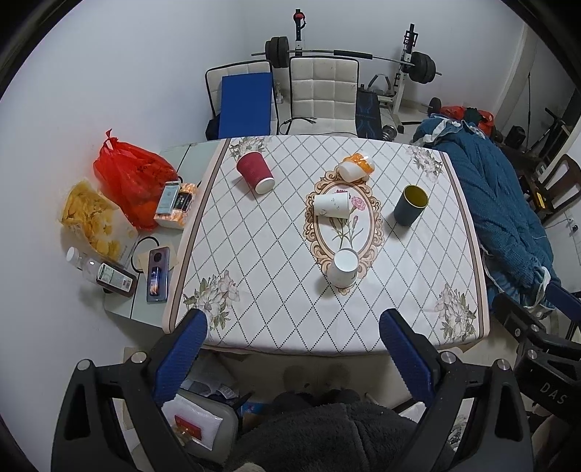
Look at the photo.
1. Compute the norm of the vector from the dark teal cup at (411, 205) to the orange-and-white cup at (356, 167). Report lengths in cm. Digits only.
19.8
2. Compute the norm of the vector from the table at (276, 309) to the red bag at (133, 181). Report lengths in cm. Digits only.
55.9
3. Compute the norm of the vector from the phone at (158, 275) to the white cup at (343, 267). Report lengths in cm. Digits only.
49.4
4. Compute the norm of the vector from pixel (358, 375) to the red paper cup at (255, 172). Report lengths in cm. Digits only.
111.0
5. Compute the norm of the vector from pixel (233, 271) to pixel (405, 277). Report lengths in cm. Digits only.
44.1
